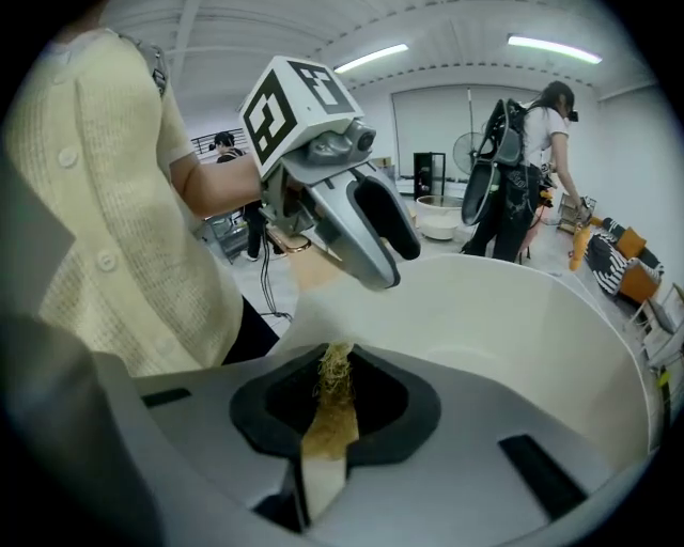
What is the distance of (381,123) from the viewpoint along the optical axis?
3180 millimetres

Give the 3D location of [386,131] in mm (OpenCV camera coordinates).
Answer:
(1137, -3398, 3262)

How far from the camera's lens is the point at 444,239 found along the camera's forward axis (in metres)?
1.842

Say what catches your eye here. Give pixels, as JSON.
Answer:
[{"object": "pan", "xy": [514, 319]}]

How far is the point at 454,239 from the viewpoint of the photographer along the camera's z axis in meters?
1.803

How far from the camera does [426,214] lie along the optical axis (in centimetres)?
177.0

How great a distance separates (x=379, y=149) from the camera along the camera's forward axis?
3.632 metres

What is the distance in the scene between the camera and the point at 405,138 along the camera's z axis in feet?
10.247

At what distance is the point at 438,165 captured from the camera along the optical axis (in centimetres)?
276.7

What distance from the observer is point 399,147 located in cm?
337.0
